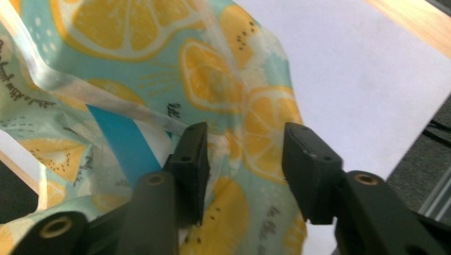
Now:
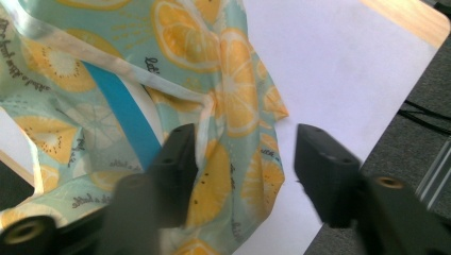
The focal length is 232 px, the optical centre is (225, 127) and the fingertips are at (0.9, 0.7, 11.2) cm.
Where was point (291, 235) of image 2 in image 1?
out of view
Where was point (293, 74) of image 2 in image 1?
[310, 90]
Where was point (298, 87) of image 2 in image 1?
[315, 104]
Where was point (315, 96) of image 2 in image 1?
[333, 113]
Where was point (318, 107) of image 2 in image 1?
[335, 126]
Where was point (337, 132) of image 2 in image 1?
[354, 153]
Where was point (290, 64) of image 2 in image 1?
[309, 78]
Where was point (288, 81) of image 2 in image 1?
[306, 96]
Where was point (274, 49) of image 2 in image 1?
[293, 62]
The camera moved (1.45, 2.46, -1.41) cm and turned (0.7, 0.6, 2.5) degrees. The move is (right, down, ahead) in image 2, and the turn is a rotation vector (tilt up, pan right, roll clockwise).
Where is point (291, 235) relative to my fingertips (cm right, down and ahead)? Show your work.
In image 1: out of view, so can't triangulate
Depth by eye ≈ 32.0 cm
Right of the camera ≈ 9.3 cm
Down from the camera ≈ 15.1 cm
Offset = (right, down, depth) − fingertips = (9.3, 15.1, 32.0) − (0.9, 0.7, 11.2) = (8.4, 14.4, 20.8) cm
Between the fingers? no
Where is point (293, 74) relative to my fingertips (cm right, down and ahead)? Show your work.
In image 1: (310, 90)
Lens distortion: small
Without the rotation = (310, 90) rotated by (-0.7, -0.6, -2.5) degrees = (305, 89)
Shift in y = 89 − 74 = 15 px
Pixels from centre = 89 − 127 = -38 px
Depth = (focal length × move down − pixels from centre × move ahead) / shift = (232 × 2.46 − (-38) × (-1.41)) / 15 = (570.72 − 53.58) / 15 = 517.14 / 15 = 34.5 cm
Right of the camera = (x − centre x) × depth / focal length = (293 − 225) × 34.5 / 232 = 10.1 cm
Down from the camera = (y − centre y) × depth / focal length = (74 − 127) × 34.5 / 232 = -7.9 cm
Offset = (right, down, depth) − fingertips = (10.1, -7.9, 34.5) − (0.9, 0.7, 11.2) = (9.2, -8.6, 23.3) cm
Between the fingers? no
